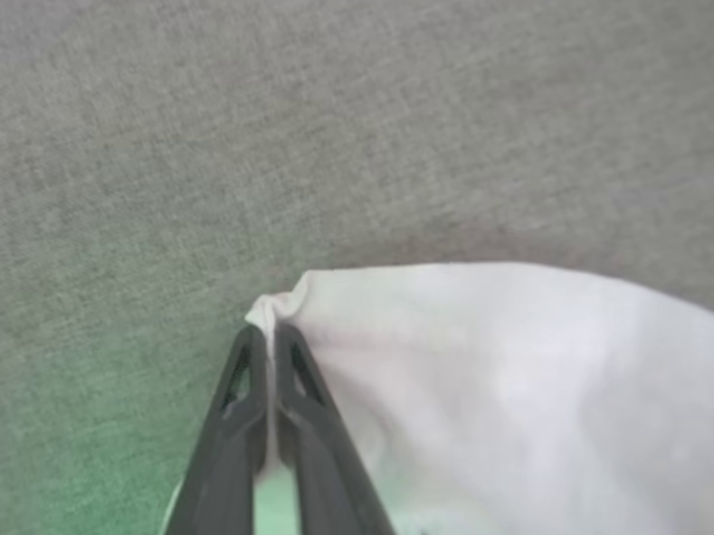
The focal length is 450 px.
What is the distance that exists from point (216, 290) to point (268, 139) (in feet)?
0.127

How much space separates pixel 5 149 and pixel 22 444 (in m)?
0.072

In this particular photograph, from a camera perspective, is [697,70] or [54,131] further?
[697,70]

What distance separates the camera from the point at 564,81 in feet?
0.382

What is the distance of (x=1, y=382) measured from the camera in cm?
9.3

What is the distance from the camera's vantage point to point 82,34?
9.5 centimetres

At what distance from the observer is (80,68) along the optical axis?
0.095 metres

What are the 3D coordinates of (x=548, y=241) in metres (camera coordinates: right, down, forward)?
(0.045, -0.006, 0.116)

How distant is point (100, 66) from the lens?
0.316 feet

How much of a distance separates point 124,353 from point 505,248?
0.312 ft

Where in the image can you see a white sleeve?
[510, 408]

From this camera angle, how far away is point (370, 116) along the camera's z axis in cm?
10.9

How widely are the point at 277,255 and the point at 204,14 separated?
0.198 ft

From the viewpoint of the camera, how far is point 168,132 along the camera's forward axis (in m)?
0.100

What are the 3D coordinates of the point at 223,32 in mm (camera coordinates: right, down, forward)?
(-31, -57, 101)

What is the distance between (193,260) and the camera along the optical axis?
0.336 feet

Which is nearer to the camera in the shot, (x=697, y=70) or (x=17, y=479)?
(x=17, y=479)
